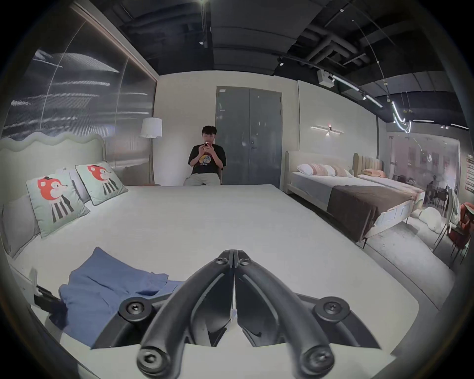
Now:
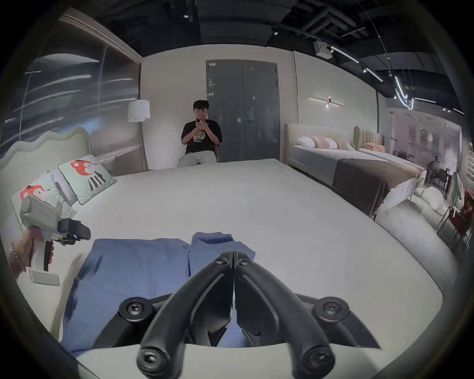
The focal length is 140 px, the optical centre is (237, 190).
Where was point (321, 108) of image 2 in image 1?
[322, 136]
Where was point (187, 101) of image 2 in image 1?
[196, 123]
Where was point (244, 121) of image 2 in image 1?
[248, 146]
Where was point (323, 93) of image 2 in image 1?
[324, 121]
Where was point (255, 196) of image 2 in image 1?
[248, 215]
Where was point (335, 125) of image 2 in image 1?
[334, 153]
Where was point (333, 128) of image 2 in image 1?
[332, 155]
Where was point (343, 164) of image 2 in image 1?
[337, 190]
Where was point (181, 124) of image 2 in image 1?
[189, 146]
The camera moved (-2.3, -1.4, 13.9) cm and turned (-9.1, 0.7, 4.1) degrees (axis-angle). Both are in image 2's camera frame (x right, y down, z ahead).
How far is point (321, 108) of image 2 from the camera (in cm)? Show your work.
Same point in image 1: (322, 136)
Lens distortion: too large to triangulate
Depth ≈ 254.1 cm
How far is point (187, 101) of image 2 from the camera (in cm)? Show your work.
Same point in image 1: (196, 123)
Lens distortion: too large to triangulate
Depth ≈ 219.7 cm
